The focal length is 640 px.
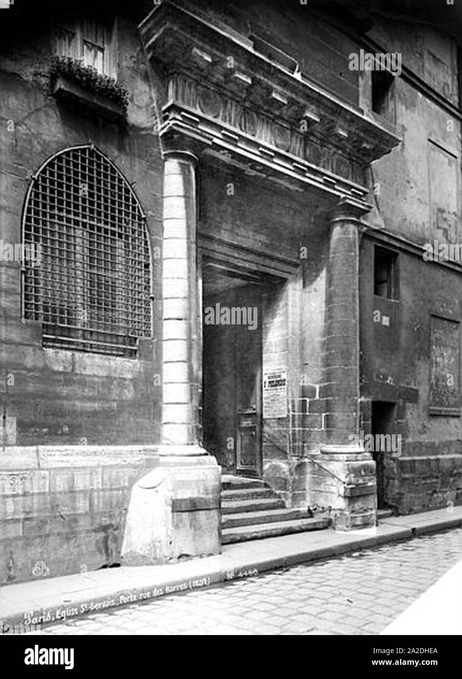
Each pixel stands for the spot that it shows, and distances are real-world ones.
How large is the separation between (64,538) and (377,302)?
284 inches

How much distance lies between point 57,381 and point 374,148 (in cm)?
705

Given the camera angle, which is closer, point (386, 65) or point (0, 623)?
point (0, 623)

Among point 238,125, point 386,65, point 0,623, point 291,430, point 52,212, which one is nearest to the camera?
point 0,623

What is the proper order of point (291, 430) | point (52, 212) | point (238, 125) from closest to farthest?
point (52, 212) → point (238, 125) → point (291, 430)

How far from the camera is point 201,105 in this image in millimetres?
8383

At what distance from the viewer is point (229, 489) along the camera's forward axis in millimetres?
10133

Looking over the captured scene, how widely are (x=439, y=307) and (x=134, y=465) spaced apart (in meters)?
8.35

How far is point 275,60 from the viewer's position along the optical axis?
382 inches

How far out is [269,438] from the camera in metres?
10.8

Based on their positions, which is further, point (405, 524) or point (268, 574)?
point (405, 524)

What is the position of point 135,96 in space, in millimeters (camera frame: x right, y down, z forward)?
(-1184, -3013, 7910)

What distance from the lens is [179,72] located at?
26.6 feet

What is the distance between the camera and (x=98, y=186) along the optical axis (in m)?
7.53

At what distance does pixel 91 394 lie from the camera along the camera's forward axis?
7.21 m

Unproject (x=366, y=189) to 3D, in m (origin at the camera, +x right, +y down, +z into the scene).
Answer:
(2.35, -2.61, 11.07)

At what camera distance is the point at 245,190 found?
9.69 metres

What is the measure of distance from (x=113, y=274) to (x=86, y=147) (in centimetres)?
149

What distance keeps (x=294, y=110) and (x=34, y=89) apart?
4093 mm

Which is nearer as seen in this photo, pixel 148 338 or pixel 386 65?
pixel 148 338

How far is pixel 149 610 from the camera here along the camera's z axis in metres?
5.68

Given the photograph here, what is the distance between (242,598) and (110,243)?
4235mm

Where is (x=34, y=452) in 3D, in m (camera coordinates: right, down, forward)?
(-2.03, 1.17, 6.59)
